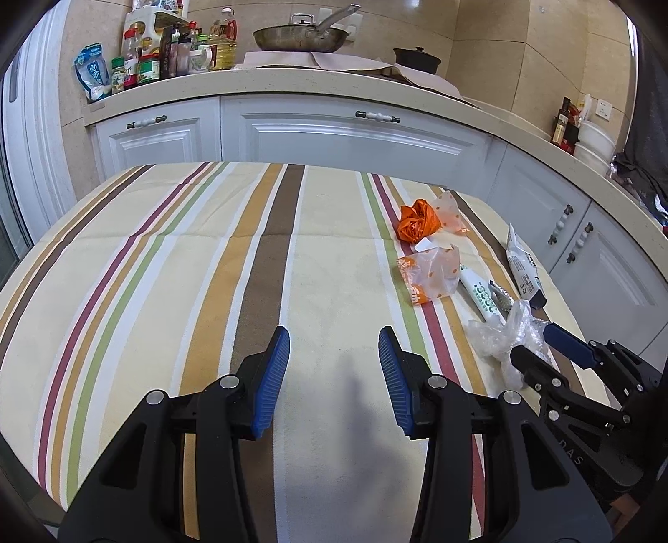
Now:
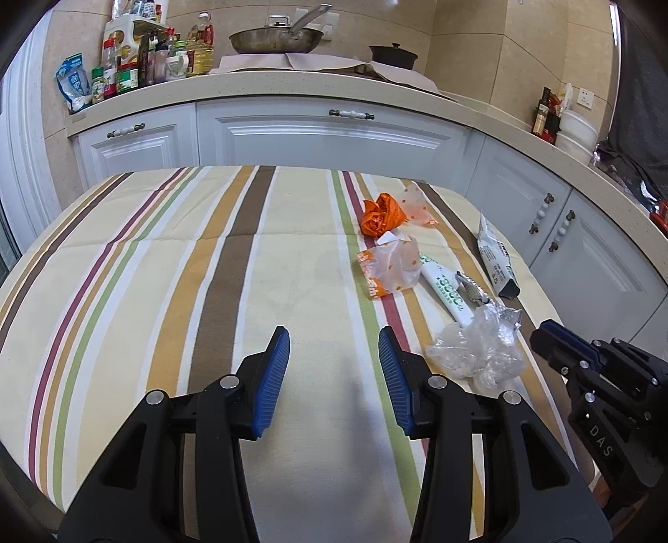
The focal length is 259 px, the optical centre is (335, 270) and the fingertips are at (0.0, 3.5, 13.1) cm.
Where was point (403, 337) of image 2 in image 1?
[442, 343]
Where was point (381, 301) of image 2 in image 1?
[421, 308]
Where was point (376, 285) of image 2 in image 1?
[418, 292]
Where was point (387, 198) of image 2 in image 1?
[423, 204]
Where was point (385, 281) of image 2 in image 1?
[426, 288]
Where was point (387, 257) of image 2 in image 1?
[428, 265]
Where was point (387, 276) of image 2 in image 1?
[427, 283]
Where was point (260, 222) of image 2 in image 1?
[295, 222]
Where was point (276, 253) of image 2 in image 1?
[315, 255]
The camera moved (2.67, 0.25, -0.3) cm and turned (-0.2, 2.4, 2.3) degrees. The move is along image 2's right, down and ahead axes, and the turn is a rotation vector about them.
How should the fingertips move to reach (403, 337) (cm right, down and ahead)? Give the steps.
In image 1: (442, 343)
Lens distortion: too large to triangulate
Estimated depth ≈ 18.8 cm
Right of the camera ≈ 5.2 cm
Down from the camera ≈ 5.1 cm
From the fingertips = (right, down, depth) - fingertips = (5.2, 5.1, 18.8) - (0.0, 3.5, 13.1) = (5.2, 1.6, 5.7) cm
Is that point where the fingertips would close? no
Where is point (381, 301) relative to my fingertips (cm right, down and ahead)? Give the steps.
In image 1: (421, 308)
Lens distortion: too large to triangulate
Estimated depth ≈ 21.4 cm
Right of the camera = (x - centre x) · depth / focal length = (381 - 335) · 21.4 / 259 = 3.8 cm
Down from the camera = (y - centre y) · depth / focal length = (301 - 270) · 21.4 / 259 = 2.6 cm
From the fingertips = (right, down, depth) - fingertips = (3.8, 2.6, 21.4) - (0.0, 3.5, 13.1) = (3.8, -0.9, 8.3) cm
Is that point where the fingertips would close? no
